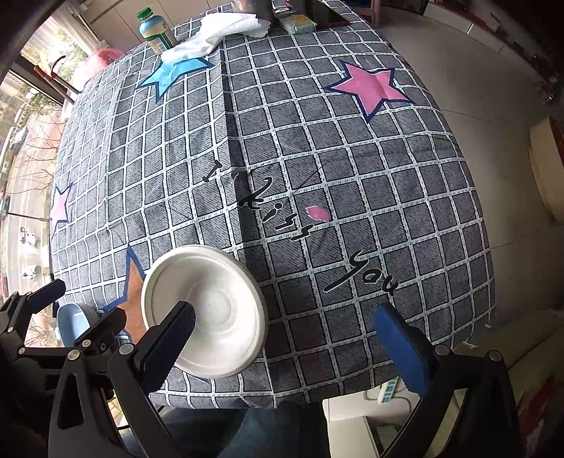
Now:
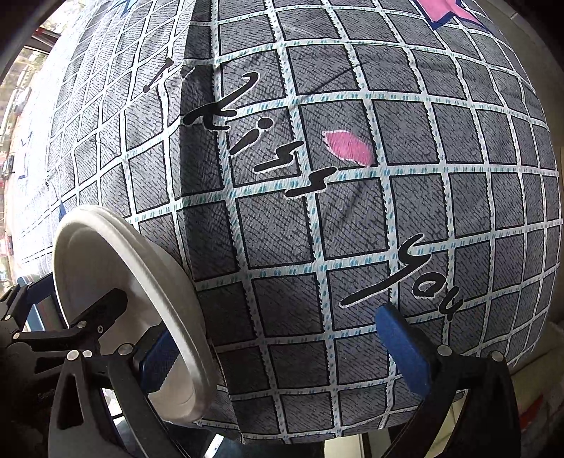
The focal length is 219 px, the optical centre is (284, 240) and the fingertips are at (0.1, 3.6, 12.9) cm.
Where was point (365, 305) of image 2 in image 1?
[337, 290]
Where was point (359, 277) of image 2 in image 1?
[331, 275]
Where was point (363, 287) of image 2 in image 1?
[334, 280]
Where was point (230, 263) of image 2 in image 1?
[266, 274]
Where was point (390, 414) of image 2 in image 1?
[374, 368]
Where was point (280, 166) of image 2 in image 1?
[287, 226]
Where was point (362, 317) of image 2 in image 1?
[337, 297]
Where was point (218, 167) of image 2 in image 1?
[257, 228]
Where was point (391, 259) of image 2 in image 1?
[346, 264]
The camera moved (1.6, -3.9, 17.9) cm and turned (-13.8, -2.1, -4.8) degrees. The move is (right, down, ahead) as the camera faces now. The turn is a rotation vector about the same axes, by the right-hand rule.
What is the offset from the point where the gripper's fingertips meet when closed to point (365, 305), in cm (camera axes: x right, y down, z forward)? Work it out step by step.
Same point in image 1: (337, 290)
Lens distortion: small
Corrected for the turn = (337, 290) rotated by (13.8, 2.1, 4.8) degrees = (342, 241)
Shift in y = 241 - 305 = -64 px
Pixels from centre = 241 - 240 = 1 px
Depth = (focal length * move down - pixels from centre * move ahead) / shift = (219 * (-3.9) - 1 * 17.9) / (-64) = (-854.1 - 17.9) / (-64) = -872 / (-64) = 13.6 cm
Right of the camera: about 5.5 cm
Down from the camera: about 4.4 cm
From the fingertips = (right, down, depth) - fingertips = (5.5, 4.4, 13.6) - (0.1, 3.6, 12.9) = (5.4, 0.8, 0.7) cm
Would the fingertips close on that exact spot? no
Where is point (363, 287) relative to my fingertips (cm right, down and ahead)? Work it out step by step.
Same point in image 1: (334, 280)
Lens distortion: small
Corrected for the turn = (334, 280) rotated by (13.8, 2.1, 4.8) degrees = (340, 231)
Shift in y = 231 - 287 = -56 px
Pixels from centre = 231 - 240 = -9 px
Depth = (focal length * move down - pixels from centre * move ahead) / shift = (219 * (-3.9) - (-9) * 17.9) / (-56) = (-854.1 - (-161.1)) / (-56) = -693 / (-56) = 12.4 cm
Right of the camera: about 4.8 cm
Down from the camera: about 2.8 cm
From the fingertips = (right, down, depth) - fingertips = (4.8, 2.8, 12.4) - (0.1, 3.6, 12.9) = (4.7, -0.8, -0.5) cm
Would the fingertips close on that exact spot? maybe
